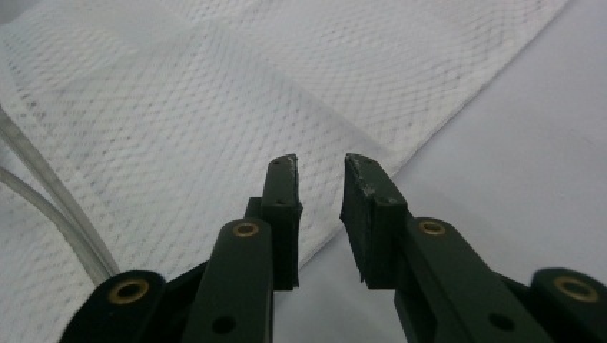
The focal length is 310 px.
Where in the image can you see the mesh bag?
[215,107]

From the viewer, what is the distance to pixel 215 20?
0.217m

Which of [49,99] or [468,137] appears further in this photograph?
[49,99]

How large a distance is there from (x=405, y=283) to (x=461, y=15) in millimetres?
183

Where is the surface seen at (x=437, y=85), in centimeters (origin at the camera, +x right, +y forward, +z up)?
(7.1, 16.5, 4.6)

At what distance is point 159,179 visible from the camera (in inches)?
6.30

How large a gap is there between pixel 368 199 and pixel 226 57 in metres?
0.157

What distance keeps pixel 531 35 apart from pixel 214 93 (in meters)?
0.183

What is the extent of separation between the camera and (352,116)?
6.40 inches

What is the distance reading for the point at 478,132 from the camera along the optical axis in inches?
5.86

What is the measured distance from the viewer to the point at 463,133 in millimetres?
150

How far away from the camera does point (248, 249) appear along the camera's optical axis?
2.51 inches

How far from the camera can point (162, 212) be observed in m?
0.151

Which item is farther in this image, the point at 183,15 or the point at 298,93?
the point at 183,15

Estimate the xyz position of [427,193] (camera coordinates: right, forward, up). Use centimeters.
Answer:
(5.5, 13.8, -1.0)

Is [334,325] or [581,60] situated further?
[581,60]

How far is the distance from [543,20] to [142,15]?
26.6cm

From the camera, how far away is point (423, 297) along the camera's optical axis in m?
0.063
